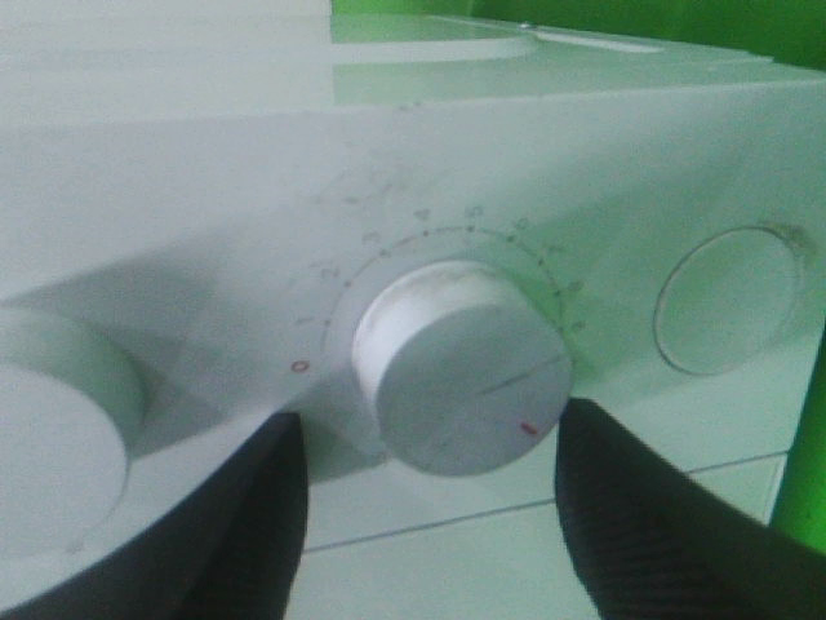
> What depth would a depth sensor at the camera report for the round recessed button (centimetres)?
13.6
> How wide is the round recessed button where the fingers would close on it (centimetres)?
3.3
